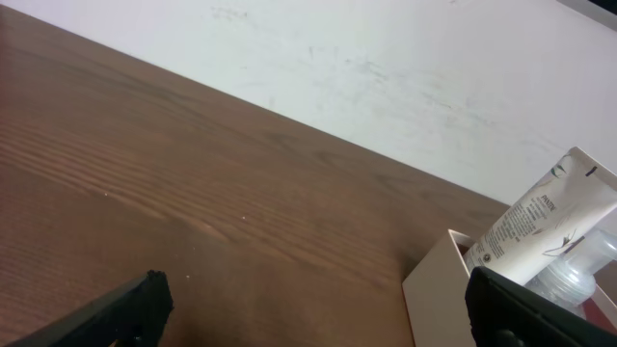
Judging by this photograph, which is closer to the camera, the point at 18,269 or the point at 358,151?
the point at 18,269

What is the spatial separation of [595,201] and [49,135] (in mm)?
497

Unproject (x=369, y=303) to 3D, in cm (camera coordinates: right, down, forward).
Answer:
(6.0, 13.2, 32.0)

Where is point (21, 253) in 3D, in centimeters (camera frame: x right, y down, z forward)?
(-21.6, 5.9, 23.1)

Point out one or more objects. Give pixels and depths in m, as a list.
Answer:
- tube (545, 224): 0.231 m
- white wall (405, 67): 0.553 m

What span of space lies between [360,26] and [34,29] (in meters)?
0.538

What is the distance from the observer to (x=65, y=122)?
36.2cm

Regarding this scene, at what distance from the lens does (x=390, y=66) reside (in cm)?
55.2

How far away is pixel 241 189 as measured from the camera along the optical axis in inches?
15.27

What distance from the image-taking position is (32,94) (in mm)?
379

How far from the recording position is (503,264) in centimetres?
24.8

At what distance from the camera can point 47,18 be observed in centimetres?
55.0

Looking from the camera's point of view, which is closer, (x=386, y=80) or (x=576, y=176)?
(x=576, y=176)

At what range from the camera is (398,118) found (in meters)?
0.602

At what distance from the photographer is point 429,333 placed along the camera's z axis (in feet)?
0.936

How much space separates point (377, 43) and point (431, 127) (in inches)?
7.64

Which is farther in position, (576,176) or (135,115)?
(135,115)

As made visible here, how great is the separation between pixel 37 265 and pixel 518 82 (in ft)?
2.282
